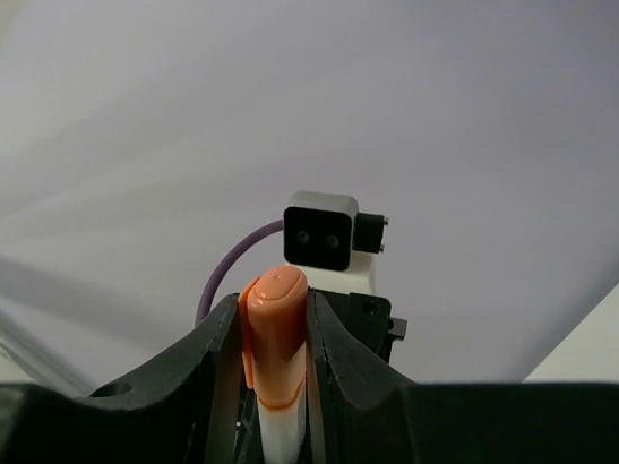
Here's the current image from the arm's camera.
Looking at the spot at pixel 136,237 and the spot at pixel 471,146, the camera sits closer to the spot at pixel 471,146.
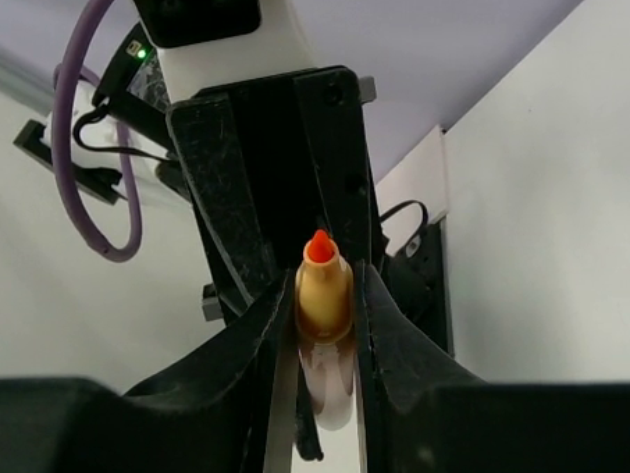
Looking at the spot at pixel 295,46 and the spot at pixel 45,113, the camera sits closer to the spot at pixel 295,46.
